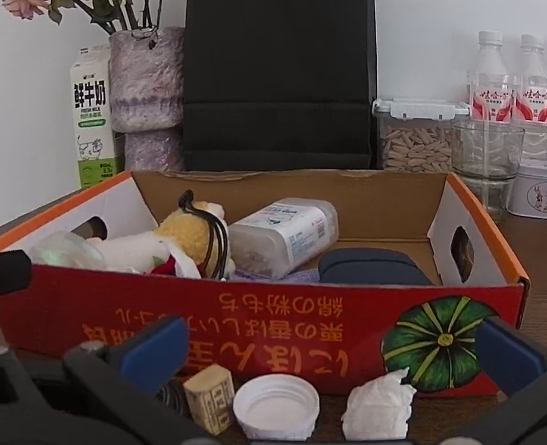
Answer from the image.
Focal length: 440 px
Report the depth value at pixel (217,165). -> 595 mm.
what is distance of pixel (2,369) to the camera -> 75 mm.
Looking at this photo, what's the depth of pixel (473,377)? -> 202 mm.
Estimate how far from the lens pixel (537,255) is. -> 368 mm.
